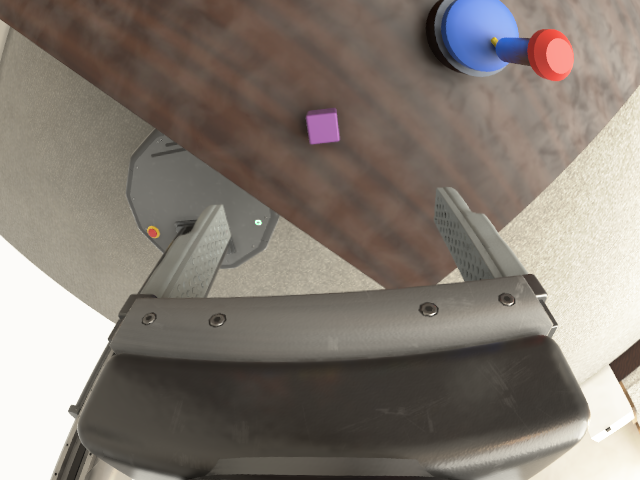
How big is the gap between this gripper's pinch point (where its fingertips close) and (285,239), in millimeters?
1122

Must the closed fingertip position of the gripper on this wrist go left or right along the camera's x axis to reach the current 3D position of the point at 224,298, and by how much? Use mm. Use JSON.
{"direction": "left", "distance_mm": 30}

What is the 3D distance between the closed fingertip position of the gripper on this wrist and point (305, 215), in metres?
0.196

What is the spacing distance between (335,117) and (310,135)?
0.028 metres

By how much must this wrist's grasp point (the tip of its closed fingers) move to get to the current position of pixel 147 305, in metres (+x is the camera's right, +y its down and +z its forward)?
(-0.054, 0.033, -0.083)

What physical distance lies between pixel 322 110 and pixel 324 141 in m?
0.032

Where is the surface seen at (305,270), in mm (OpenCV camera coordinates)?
(-62, 131, 1361)

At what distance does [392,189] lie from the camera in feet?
1.106

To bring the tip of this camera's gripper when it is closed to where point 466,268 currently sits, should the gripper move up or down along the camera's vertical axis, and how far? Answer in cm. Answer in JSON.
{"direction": "down", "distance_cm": 2.6}

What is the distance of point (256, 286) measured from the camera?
1421 mm

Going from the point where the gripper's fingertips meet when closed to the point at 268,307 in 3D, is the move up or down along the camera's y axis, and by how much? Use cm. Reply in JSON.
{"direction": "down", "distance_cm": 3.1}

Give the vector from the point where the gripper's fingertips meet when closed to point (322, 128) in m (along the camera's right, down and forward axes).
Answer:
(-0.003, -0.086, 0.113)

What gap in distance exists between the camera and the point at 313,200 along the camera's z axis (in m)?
0.347

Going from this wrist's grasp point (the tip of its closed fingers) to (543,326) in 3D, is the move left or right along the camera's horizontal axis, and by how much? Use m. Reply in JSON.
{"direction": "right", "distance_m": 0.046}

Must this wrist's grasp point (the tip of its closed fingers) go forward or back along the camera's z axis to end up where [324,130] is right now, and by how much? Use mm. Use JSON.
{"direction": "forward", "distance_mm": 114}

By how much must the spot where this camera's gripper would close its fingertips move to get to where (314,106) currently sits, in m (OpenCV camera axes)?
(-0.010, -0.115, 0.128)

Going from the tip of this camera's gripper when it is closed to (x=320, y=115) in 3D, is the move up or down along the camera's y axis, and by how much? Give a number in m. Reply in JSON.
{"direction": "up", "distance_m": 0.096}

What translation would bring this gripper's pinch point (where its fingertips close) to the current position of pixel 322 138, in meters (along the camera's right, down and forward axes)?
(-0.003, -0.078, 0.118)

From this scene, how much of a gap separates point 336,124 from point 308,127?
1.00 inches

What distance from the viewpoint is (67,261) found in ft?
4.594
